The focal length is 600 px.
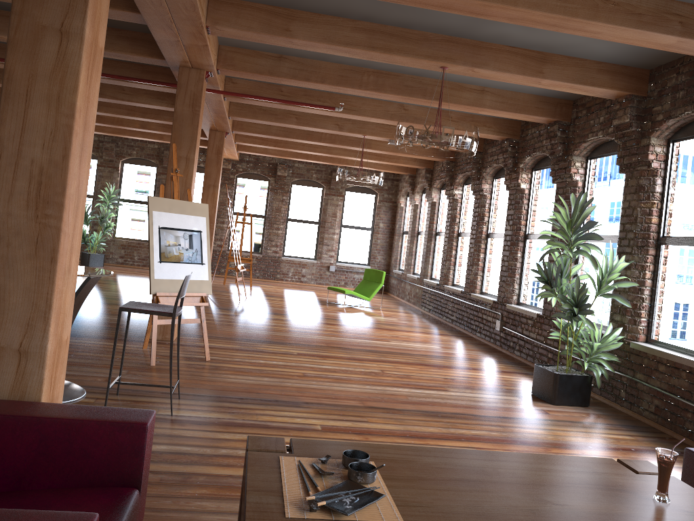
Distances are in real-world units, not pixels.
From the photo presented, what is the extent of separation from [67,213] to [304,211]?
13958 mm

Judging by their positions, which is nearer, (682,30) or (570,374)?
(682,30)

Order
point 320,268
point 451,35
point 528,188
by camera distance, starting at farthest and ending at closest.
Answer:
point 320,268 → point 528,188 → point 451,35

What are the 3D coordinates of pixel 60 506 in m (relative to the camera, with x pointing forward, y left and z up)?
(2.03, 0.97, -0.92)

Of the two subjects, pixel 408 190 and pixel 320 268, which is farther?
pixel 320 268

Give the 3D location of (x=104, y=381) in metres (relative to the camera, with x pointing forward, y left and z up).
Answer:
(4.85, 1.96, -1.20)

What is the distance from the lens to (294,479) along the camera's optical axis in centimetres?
199

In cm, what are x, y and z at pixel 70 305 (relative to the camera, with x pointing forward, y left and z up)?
(264, 122, -32)

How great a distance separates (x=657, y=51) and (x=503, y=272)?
4204 millimetres

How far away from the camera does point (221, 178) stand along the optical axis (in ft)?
51.9

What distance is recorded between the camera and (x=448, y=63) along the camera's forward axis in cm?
569

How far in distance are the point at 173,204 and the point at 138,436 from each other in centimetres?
400

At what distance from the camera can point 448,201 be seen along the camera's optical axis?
39.6ft

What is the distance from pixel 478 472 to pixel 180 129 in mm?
5475

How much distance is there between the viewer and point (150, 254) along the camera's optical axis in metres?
5.70

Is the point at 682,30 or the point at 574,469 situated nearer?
the point at 574,469

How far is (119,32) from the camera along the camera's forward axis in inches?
262

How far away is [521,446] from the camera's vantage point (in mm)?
4420

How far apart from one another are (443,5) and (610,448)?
3.56 metres

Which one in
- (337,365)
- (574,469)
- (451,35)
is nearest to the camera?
(574,469)

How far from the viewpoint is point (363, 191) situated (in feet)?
54.4

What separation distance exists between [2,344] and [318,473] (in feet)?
4.48

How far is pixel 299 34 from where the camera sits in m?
5.48
